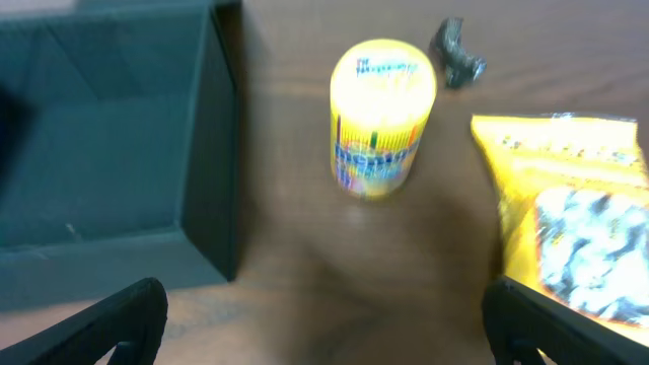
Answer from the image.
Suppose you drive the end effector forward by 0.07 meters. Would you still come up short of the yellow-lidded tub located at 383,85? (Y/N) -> Y
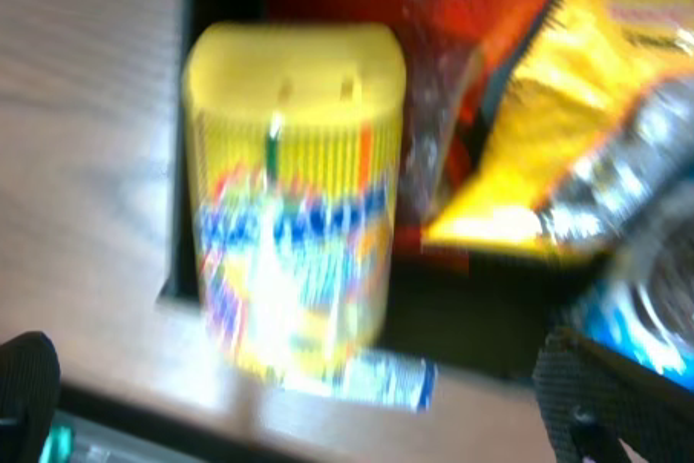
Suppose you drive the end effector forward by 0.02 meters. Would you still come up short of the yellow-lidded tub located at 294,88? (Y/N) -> Y
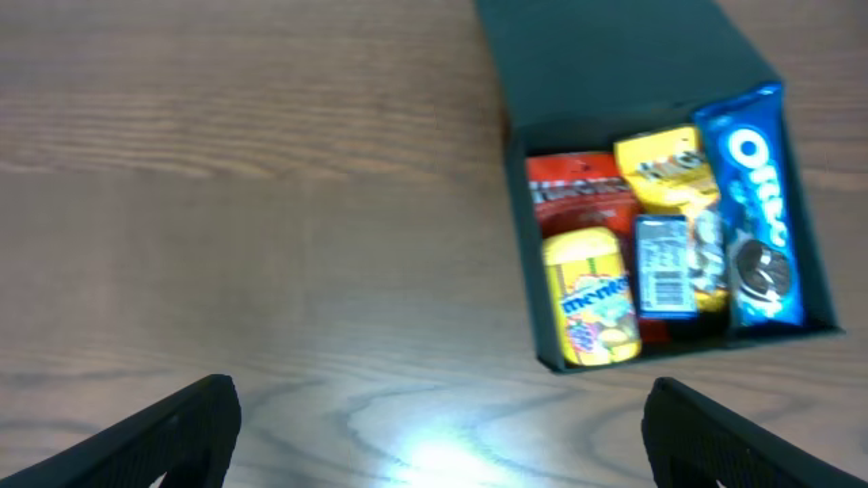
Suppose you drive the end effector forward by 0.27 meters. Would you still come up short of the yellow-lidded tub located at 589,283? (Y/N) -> N
